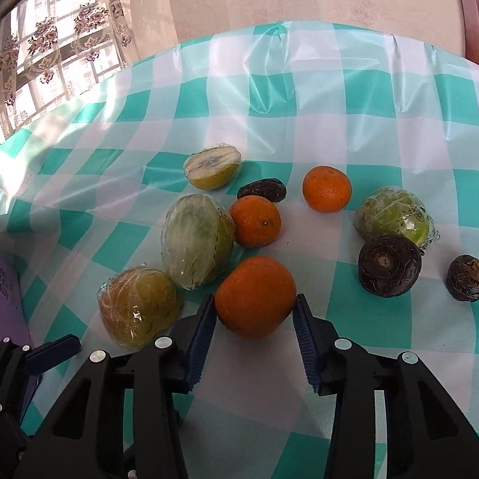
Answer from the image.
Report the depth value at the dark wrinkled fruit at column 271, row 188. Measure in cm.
That's 18.1 cm.
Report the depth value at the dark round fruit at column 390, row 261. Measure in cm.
That's 12.1 cm.
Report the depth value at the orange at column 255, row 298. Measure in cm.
That's 10.4 cm.
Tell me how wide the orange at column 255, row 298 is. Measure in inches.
1.7 in wide.
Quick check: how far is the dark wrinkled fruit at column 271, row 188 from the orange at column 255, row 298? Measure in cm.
About 10.5 cm, straight-line.
